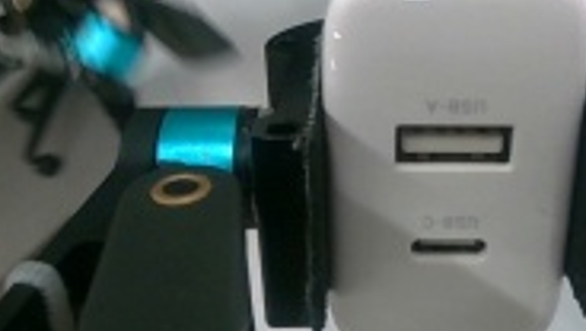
Please tell me the depth of the spot at [58, 119] as seen from the camera. [mm]
Answer:
2385 mm
The spot at [138, 195] or the spot at [14, 224], farther from camera?
Answer:
The spot at [14, 224]
Find the distance between the spot at [195, 224] and the camera. [mm]
Answer:
73 mm
Along the viewing direction, how far away is the spot at [371, 116]? [mm]
Answer:
90 mm
